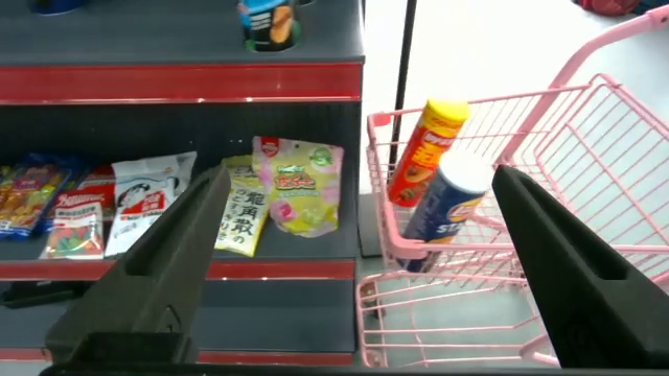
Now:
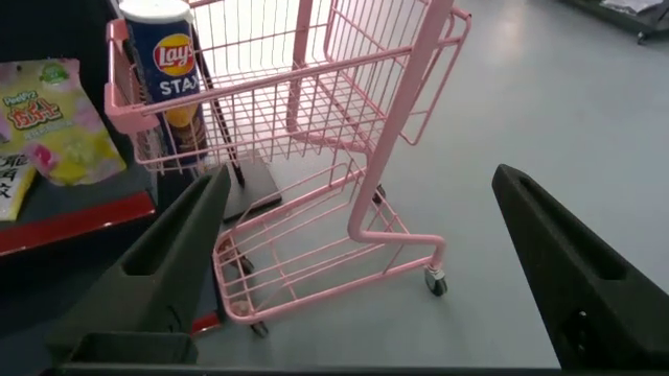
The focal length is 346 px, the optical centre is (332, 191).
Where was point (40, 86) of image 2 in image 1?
[308, 163]
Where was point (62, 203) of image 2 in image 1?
[286, 250]
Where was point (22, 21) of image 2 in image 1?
[312, 111]
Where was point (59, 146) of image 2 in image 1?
[299, 207]
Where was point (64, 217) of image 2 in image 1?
[286, 264]
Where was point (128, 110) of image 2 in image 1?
[411, 244]
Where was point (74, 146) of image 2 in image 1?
[310, 210]
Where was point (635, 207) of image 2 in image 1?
out of view
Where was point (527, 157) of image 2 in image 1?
out of view
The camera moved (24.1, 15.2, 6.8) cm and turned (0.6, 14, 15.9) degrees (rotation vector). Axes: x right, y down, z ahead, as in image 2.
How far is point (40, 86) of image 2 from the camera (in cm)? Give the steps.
In image 1: (308, 163)
Lens distortion: small
Without the rotation = (308, 163) rotated by (-0.6, -14, -15.9) degrees = (214, 185)
Parallax in x = 214 - 40 = 174 px
Pixels from centre = 214 - 332 = -118 px
Depth = (focal length * move right - pixels from centre * move ahead) / parallax = (346 * 24.1 - (-118) * 6.8) / 174 = (8338.6 - (-802.4)) / 174 = 9141 / 174 = 52.5 cm
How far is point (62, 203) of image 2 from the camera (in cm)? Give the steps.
In image 1: (286, 250)
Lens distortion: small
Without the rotation = (286, 250) rotated by (-0.6, -14, -15.9) degrees = (216, 280)
Parallax in x = 216 - 62 = 154 px
Pixels from centre = 216 - 332 = -116 px
Depth = (focal length * move right - pixels from centre * move ahead) / parallax = (346 * 24.1 - (-116) * 6.8) / 154 = (8338.6 - (-788.8)) / 154 = 9127.4 / 154 = 59.3 cm
